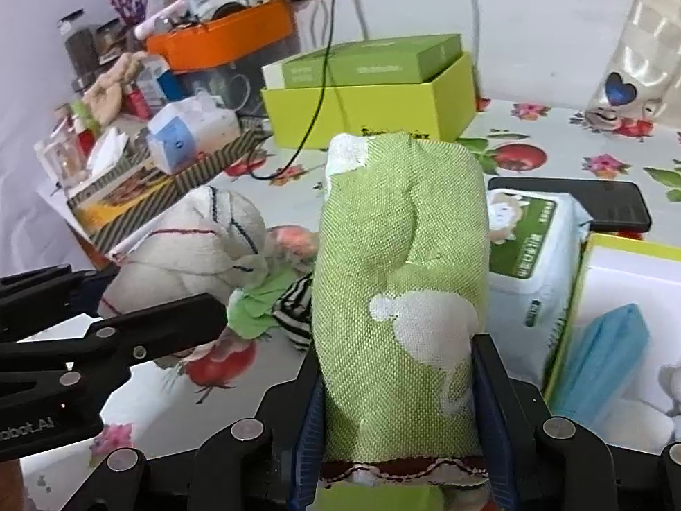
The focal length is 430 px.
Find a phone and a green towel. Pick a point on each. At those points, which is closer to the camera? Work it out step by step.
Phone: pixel (616, 205), depth ~ 37.1 cm
Green towel: pixel (400, 270), depth ~ 11.4 cm
Compare the depths: 11.4 < 37.1
Closer: green towel
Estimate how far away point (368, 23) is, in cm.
65.0
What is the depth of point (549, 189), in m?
0.404
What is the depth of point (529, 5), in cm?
50.0
